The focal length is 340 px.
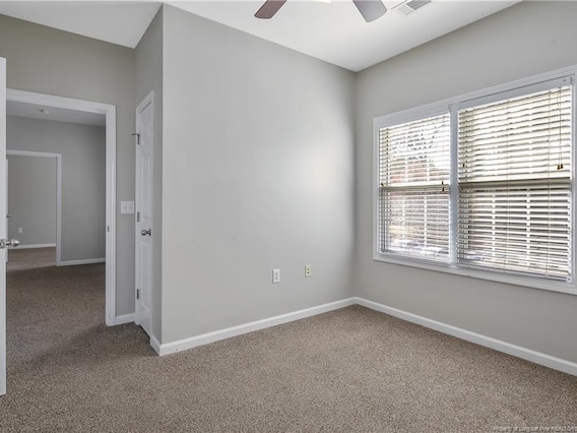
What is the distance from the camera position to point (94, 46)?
303cm

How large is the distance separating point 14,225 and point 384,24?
8.79 meters

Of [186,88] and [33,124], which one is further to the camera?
[33,124]

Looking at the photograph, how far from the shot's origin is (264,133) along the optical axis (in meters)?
3.11

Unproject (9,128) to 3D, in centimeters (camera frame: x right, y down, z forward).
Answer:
(-477, -150, 570)

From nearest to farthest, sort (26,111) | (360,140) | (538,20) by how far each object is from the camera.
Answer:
(538,20) → (360,140) → (26,111)

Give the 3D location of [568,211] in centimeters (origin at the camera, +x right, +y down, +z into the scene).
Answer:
(187, -3, 235)

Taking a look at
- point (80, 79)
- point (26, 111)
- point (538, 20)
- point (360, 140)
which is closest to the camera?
point (538, 20)

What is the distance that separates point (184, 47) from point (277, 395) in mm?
2550

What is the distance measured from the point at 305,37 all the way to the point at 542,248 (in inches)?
99.0

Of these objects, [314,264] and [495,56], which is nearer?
[495,56]

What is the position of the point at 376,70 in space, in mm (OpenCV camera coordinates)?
(925, -1540, 3648)

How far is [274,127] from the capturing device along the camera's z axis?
10.4 feet

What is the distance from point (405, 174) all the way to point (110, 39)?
9.90 feet

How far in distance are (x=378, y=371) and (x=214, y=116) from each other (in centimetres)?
227

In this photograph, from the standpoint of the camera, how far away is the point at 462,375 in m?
2.32

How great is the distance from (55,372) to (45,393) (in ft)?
0.92

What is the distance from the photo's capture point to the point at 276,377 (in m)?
2.24

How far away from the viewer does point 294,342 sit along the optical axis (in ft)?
9.26

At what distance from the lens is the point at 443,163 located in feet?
10.1

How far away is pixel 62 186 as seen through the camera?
624 cm

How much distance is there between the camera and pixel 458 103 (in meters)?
2.94

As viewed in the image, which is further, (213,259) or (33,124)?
(33,124)
